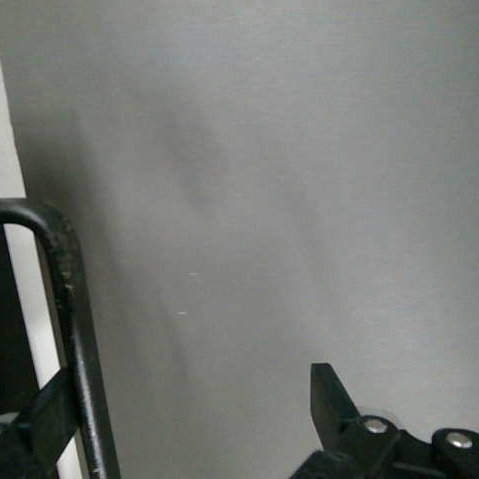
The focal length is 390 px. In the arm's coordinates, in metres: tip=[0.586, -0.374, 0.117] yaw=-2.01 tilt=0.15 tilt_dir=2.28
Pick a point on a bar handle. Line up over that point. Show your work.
Bar handle: at (66, 320)
Going straight down, the gripper lands at: (220, 289)
Error right in the picture: about -0.039 m
Error up in the picture: about 0.045 m (as if seen from straight overhead; perspective puts the point's pixel below the landing spot)
Picture right, in the arm's axes = (cos(yaw), sin(yaw)) = (cos(-2.01), sin(-2.01)) = (-0.425, -0.905)
Picture up, in the arm's axes = (-sin(yaw), cos(yaw)) = (0.905, -0.425)
Move = error right * picture right + error up * picture up = -0.039 * (-0.425, -0.905) + 0.045 * (0.905, -0.425) = (0.057, 0.016) m
Target = tip + move = (0.586, -0.374) + (0.057, 0.016) = (0.643, -0.358) m
Distance to move = sqrt(0.057^2 + 0.016^2) = 0.059 m
Lined up before the move (within 0.02 m)? 0.059 >= 0.02, so no
